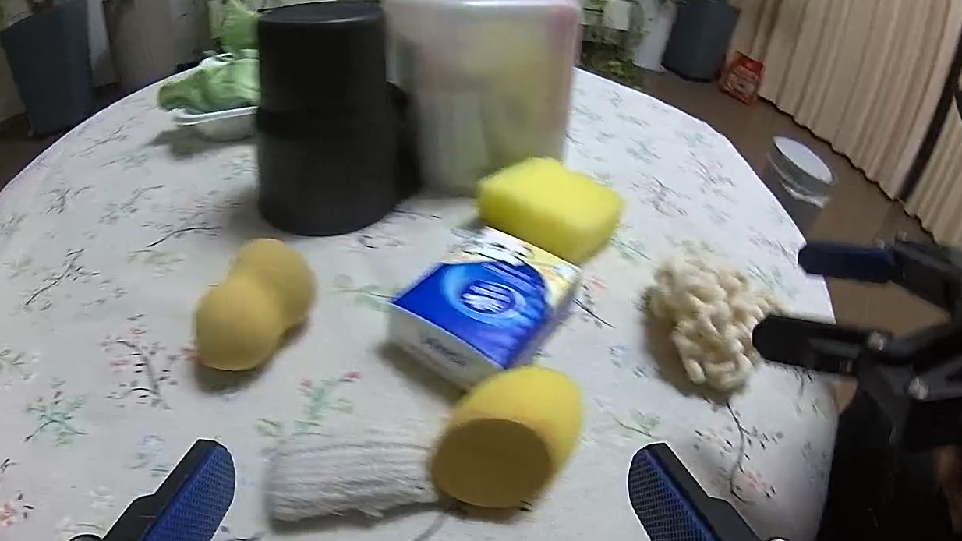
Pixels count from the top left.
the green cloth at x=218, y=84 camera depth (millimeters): 300
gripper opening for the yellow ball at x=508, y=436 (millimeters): 37
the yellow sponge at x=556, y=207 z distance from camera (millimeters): 237
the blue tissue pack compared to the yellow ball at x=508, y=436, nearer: yellow ball
